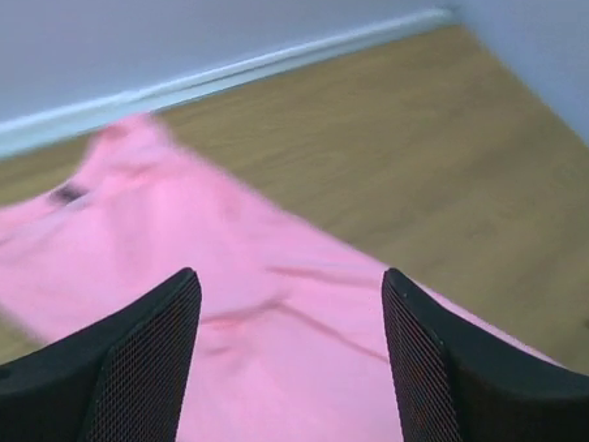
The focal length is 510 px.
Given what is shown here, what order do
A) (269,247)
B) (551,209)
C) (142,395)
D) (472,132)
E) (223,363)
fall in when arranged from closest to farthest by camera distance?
(142,395)
(223,363)
(269,247)
(551,209)
(472,132)

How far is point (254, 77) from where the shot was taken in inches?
26.35

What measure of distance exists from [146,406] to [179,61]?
23.06 inches

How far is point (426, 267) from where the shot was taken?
0.536 metres

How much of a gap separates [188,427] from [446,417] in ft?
1.246

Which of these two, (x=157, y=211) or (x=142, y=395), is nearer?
(x=142, y=395)

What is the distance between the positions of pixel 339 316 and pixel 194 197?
195mm

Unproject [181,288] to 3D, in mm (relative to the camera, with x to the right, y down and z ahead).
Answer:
(-28, 17, 127)

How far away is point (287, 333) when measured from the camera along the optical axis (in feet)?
1.529

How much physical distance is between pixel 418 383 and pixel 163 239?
1.445ft

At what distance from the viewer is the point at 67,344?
0.092m

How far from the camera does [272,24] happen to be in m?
0.676

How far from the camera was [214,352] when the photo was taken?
0.448m

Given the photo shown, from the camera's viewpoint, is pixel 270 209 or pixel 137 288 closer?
pixel 137 288

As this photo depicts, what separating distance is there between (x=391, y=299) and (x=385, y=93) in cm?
60.6

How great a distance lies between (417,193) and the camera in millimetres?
594

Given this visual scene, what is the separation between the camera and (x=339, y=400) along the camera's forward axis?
1.444 feet

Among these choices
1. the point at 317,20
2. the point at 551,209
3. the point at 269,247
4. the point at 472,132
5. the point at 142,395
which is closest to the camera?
the point at 142,395

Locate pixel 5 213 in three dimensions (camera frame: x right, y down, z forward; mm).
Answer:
(-277, -8, 494)

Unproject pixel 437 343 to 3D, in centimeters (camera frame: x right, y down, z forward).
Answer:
(2.5, 2.2, 8.9)

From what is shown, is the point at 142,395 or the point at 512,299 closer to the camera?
the point at 142,395

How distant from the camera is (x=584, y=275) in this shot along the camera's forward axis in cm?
56.5

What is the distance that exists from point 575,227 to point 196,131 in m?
0.468
